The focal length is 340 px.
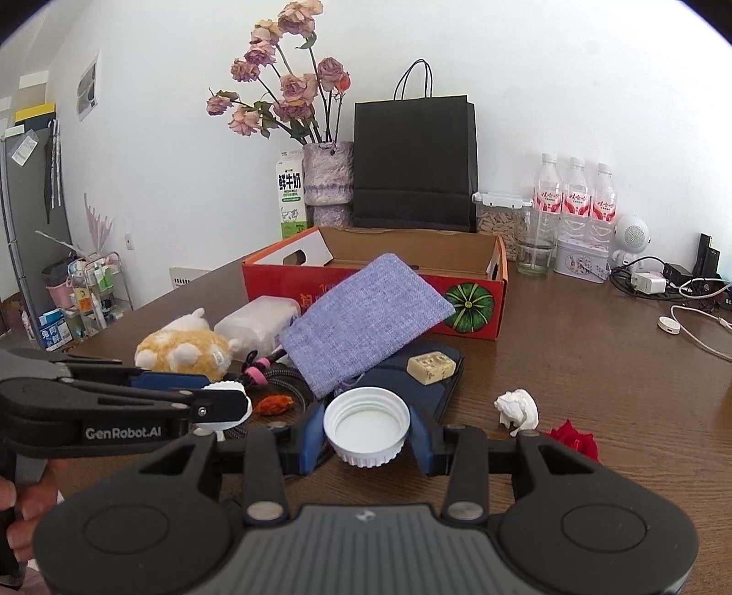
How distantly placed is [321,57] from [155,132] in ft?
2.777

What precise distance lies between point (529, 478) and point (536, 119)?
0.767m

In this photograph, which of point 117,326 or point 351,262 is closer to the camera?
point 117,326

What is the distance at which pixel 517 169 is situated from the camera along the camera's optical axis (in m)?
0.636

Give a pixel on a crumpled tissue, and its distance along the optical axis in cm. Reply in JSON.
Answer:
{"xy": [517, 410], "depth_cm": 23.4}

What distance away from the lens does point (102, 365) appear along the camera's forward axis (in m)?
0.169

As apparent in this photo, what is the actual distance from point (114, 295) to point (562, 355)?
7.686 feet

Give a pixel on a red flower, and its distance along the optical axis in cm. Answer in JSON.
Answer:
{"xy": [574, 437], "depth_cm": 18.1}

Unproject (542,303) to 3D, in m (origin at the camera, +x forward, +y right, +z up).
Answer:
(0.457, 0.258, 0.039)

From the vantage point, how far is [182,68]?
849 millimetres

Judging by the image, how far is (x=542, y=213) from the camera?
56.5 cm

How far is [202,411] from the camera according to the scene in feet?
0.544

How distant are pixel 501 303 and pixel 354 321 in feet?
0.530

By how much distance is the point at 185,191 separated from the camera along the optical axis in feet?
3.582

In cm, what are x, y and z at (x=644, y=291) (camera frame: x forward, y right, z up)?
(48.3, 52.2, 7.3)

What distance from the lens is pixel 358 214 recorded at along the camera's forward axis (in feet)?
2.415

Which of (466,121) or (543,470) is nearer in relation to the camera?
(543,470)

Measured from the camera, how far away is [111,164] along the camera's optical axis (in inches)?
49.44

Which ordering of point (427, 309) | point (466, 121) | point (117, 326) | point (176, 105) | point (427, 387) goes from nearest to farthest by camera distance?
point (427, 387)
point (427, 309)
point (117, 326)
point (466, 121)
point (176, 105)
